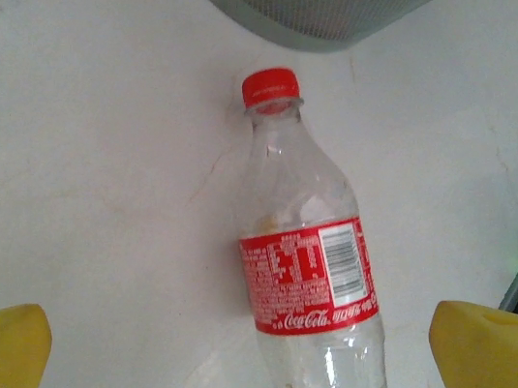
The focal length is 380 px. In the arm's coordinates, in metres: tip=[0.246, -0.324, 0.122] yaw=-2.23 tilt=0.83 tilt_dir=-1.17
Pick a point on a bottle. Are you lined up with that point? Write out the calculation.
Bottle: at (303, 250)
Spot straight below the gripper: (136, 301)
Gap right in the picture ≈ 0.058 m
Gap up in the picture ≈ 0.022 m
Picture right, in the arm's axes = (cos(yaw), sin(yaw)) = (cos(-2.23), sin(-2.23)) = (-0.612, -0.790)
Picture up, in the arm's axes = (-sin(yaw), cos(yaw)) = (0.790, -0.612)
Move = gap right × picture right + gap up × picture up = 0.058 × (-0.612, -0.790) + 0.022 × (0.790, -0.612) = (-0.018, -0.059) m
Goal = tip + move = (0.246, -0.324) + (-0.018, -0.059) = (0.228, -0.383) m
Length of the move = √((-0.018)² + (-0.059)²) = 0.062 m
Lined up (within 0.02 m)? 0.062 ≥ 0.02, so no
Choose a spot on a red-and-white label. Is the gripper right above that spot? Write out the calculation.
Red-and-white label: at (310, 283)
Spot straight below the gripper: (136, 301)
Gap right in the picture ≈ 0.061 m
Gap up in the picture ≈ 0.008 m
Picture right, in the arm's axes = (cos(yaw), sin(yaw)) = (cos(-2.23), sin(-2.23)) = (-0.612, -0.790)
Picture up, in the arm's axes = (-sin(yaw), cos(yaw)) = (0.790, -0.612)
Move = gap right × picture right + gap up × picture up = 0.061 × (-0.612, -0.790) + 0.008 × (0.790, -0.612) = (-0.031, -0.053) m
Goal = tip + move = (0.246, -0.324) + (-0.031, -0.053) = (0.215, -0.377) m
Length of the move = √((-0.031)² + (-0.053)²) = 0.061 m
Lined up (within 0.02 m)? 0.061 ≥ 0.02, so no
